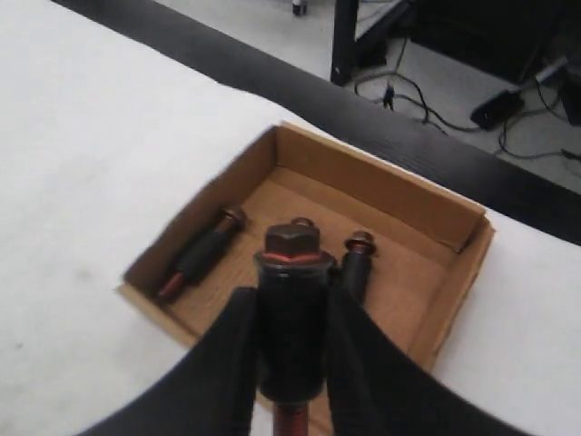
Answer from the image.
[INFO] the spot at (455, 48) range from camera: 57.2 in
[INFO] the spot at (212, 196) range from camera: 11.6 in
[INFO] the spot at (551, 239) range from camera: 12.1 in
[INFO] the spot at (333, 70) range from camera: 54.3 in
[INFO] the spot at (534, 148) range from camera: 50.3 in
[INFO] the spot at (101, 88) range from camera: 16.1 in
